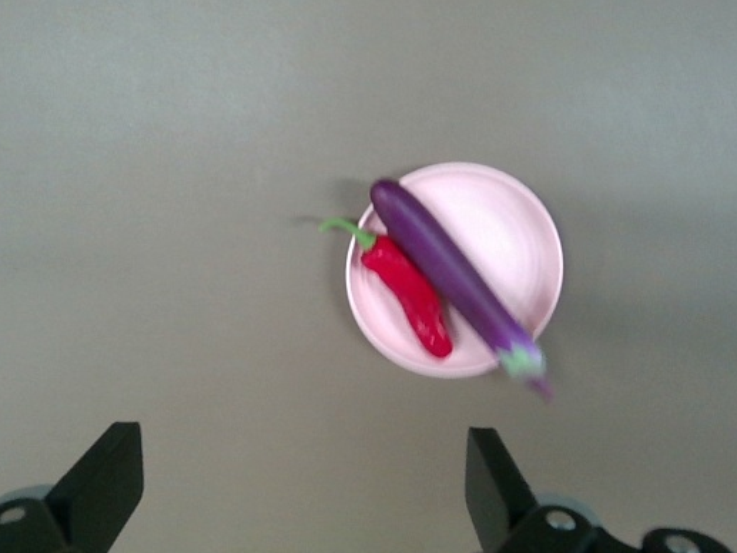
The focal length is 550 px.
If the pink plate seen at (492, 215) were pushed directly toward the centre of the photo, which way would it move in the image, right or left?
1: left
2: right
1
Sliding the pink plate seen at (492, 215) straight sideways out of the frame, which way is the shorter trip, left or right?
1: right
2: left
1
